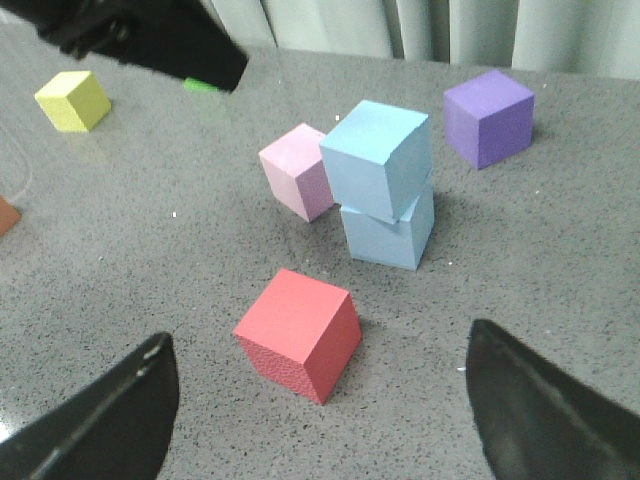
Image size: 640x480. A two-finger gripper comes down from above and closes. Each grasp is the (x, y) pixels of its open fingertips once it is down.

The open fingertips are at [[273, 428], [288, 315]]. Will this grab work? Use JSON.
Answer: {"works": false, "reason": "finger_hits_object"}

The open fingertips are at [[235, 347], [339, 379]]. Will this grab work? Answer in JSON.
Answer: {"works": true}

